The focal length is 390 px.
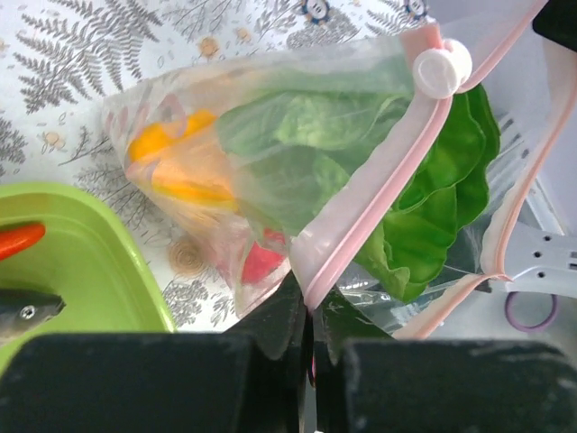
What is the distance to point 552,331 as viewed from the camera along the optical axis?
0.605 metres

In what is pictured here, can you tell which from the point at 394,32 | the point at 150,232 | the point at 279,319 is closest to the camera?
the point at 279,319

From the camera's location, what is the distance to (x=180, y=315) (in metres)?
0.396

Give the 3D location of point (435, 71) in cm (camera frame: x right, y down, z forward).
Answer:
(4.5, -4.4, 11.6)

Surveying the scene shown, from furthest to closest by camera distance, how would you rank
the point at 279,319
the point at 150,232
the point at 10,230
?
the point at 150,232, the point at 10,230, the point at 279,319

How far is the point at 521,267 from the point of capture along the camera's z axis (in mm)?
335

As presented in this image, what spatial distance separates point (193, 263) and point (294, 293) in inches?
12.39

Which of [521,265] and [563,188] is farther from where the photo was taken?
[563,188]

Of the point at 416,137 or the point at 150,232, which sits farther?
the point at 150,232

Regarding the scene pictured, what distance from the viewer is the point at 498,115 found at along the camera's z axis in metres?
0.619

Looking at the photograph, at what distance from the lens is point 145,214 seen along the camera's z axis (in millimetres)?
392

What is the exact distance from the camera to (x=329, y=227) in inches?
4.54

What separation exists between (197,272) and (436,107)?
0.332 meters

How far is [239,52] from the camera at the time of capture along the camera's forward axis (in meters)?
0.444

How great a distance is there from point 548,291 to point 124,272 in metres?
0.381

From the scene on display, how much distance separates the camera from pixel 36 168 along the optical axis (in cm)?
36.1

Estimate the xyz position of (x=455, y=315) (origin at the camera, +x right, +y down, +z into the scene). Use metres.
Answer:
(0.236, 0.139, 0.528)

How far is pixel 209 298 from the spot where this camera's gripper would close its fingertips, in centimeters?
28.2

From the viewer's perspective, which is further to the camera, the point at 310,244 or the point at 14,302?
the point at 14,302

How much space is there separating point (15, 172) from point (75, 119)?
2.72 inches

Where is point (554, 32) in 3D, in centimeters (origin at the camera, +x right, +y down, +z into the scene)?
(11.8, -8.2, 16.2)

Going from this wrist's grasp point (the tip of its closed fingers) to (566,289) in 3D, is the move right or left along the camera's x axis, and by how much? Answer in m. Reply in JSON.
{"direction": "right", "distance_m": 0.236}

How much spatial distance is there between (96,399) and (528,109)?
2.355 ft

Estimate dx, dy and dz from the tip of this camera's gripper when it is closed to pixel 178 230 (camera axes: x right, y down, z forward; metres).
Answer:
(-0.118, -0.006, 0.251)

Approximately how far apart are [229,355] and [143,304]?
0.335m

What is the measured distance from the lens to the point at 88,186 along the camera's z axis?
37.5 centimetres

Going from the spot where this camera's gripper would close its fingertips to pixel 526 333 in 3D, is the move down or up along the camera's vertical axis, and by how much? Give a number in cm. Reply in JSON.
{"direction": "down", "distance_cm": 16.3}
